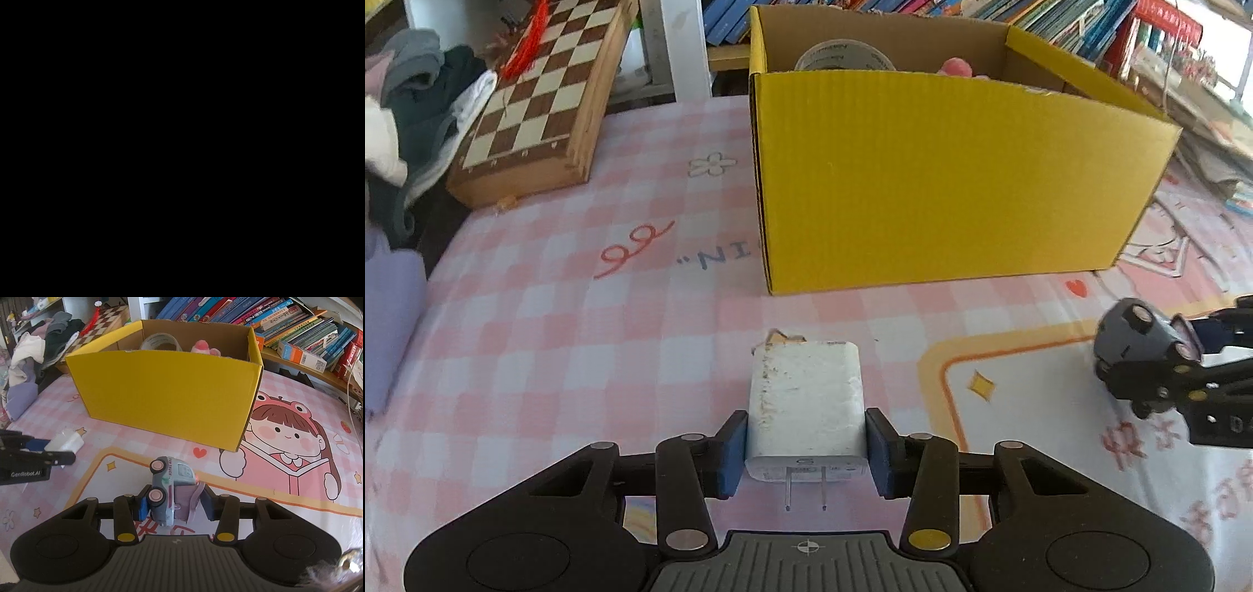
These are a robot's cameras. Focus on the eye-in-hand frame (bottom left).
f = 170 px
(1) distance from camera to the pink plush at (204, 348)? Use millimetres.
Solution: Around 243 mm.
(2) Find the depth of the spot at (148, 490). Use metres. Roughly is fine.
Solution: About 0.12 m.
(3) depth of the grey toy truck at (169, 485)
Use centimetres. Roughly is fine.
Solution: The grey toy truck at (169, 485) sits about 12 cm away.
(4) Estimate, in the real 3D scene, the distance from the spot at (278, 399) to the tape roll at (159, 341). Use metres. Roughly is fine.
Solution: About 0.27 m, straight-line.
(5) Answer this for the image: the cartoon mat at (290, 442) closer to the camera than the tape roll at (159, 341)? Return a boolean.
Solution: true
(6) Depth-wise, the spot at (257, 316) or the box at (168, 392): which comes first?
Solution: Pretty sure it's the box at (168, 392).
